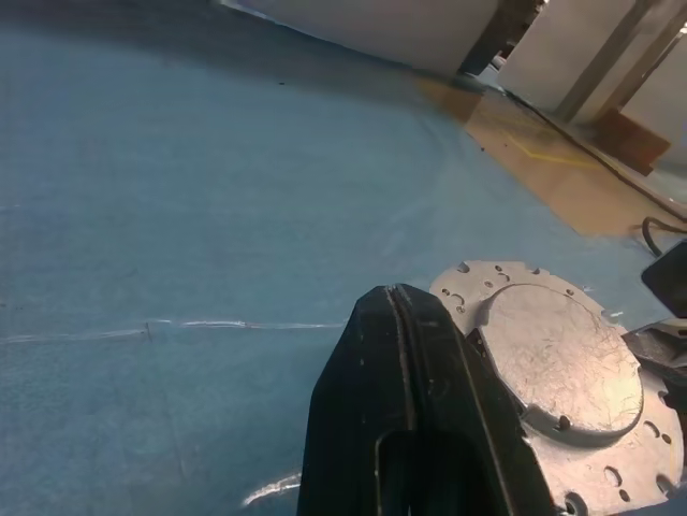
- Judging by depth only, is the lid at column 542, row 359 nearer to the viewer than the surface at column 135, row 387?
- Yes.
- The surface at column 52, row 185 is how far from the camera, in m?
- 0.190 meters.
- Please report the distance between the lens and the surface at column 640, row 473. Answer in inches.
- 3.9 inches.
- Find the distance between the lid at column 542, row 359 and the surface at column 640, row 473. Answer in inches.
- 1.3 inches.
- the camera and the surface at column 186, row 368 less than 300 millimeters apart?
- Yes.
